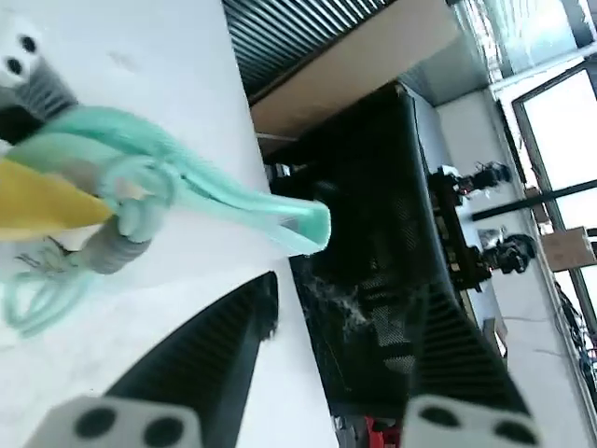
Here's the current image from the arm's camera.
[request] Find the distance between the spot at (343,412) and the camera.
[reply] 666 millimetres
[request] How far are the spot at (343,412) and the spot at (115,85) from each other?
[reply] 558 millimetres
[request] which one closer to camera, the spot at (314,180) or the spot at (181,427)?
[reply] The spot at (181,427)
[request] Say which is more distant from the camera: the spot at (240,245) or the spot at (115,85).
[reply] The spot at (240,245)
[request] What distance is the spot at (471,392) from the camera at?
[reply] 86 millimetres
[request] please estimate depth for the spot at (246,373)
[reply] 105 millimetres
